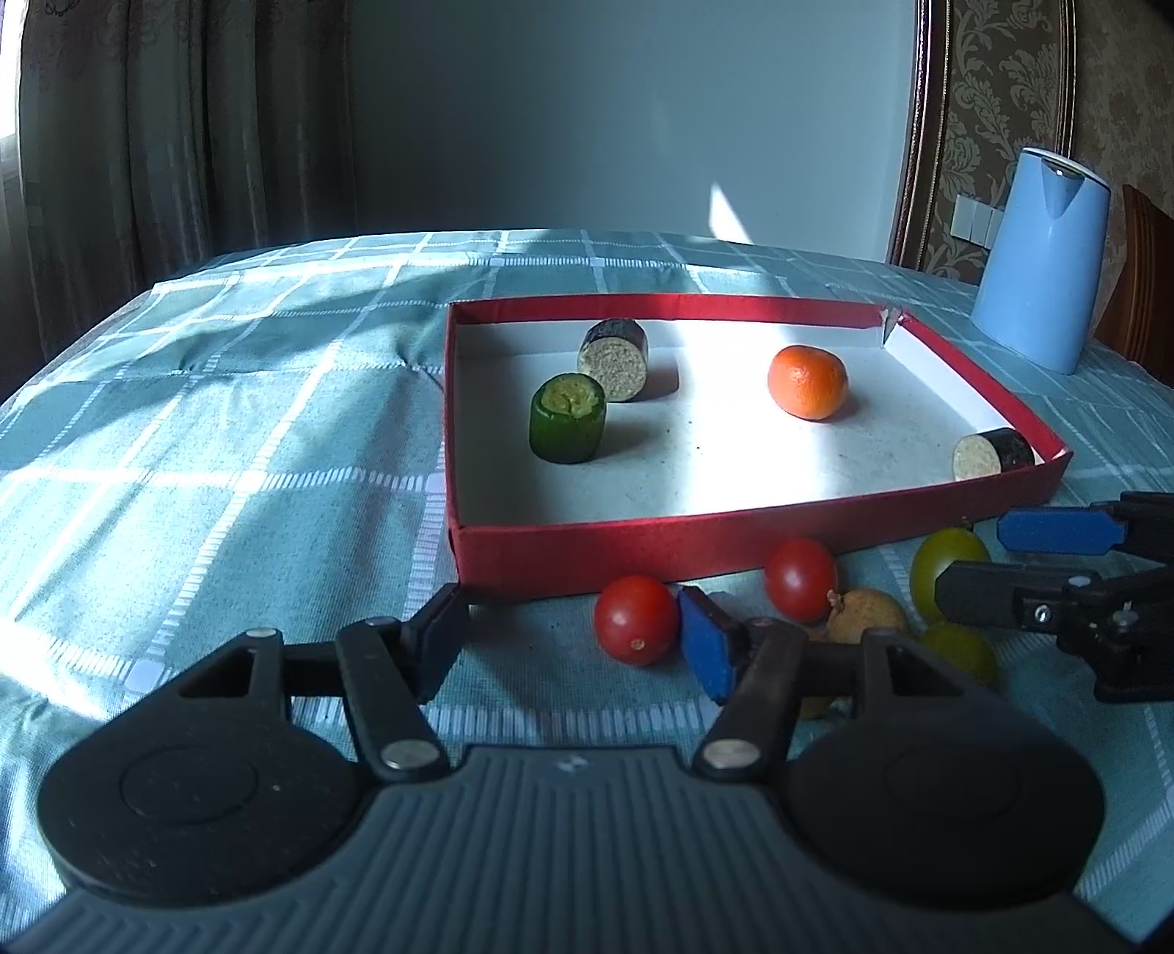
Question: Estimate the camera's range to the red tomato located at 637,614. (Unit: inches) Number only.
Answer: 5.7

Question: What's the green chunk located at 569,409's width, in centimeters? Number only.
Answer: 3.0

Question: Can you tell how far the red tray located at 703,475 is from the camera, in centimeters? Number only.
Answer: 22.7

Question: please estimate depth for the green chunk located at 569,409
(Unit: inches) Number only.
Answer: 8.5

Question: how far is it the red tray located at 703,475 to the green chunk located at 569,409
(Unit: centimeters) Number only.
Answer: 6.4

